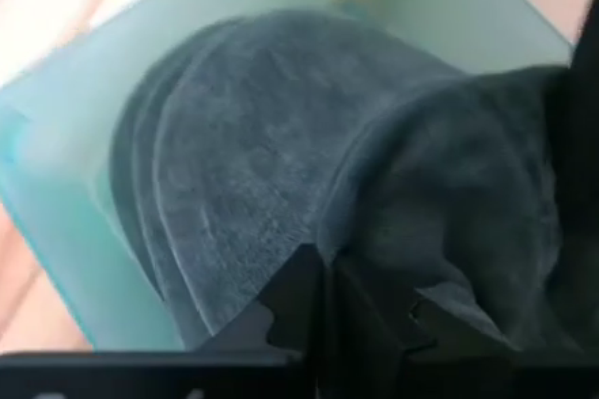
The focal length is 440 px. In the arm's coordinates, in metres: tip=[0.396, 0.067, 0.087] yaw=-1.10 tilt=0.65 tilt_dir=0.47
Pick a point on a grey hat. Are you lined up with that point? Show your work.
Grey hat: pixel (246, 147)
Spot straight below the gripper: (311, 296)
Error right in the image ≈ -0.024 m
Error up in the image ≈ 0.041 m
Image right, in the arm's axes = (cos(yaw), sin(yaw)) = (cos(-1.10), sin(-1.10)) = (0.454, -0.891)
Image up, in the arm's axes = (-sin(yaw), cos(yaw)) = (0.891, 0.454)
Move = error right × image right + error up × image up = -0.024 × (0.454, -0.891) + 0.041 × (0.891, 0.454) = (0.026, 0.040) m
Goal = tip + move = (0.396, 0.067) + (0.026, 0.040) = (0.422, 0.107) m
Distance to move = √(0.026² + 0.040²) = 0.048 m
Lined up (within 0.02 m)? 0.048 ≥ 0.02, so no
